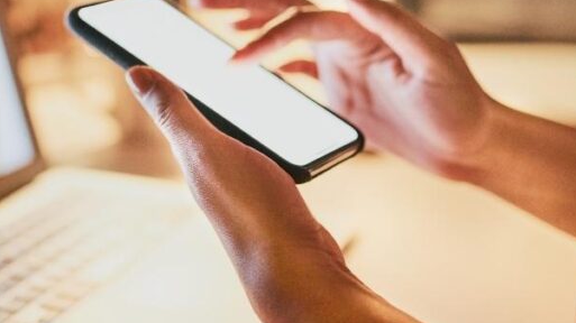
- the laptop keyboard depth (from camera): 72 centimetres
- straight-line distance the laptop keyboard located at (24, 270) to the smartphone located at (219, 82): 14 centimetres
- camera range to the smartphone: 75 centimetres
- depth gap the surface at (460, 120) vs the surface at (288, 274): 18 centimetres
- 3D distance between the surface at (288, 274) and the surface at (570, 180): 24 centimetres
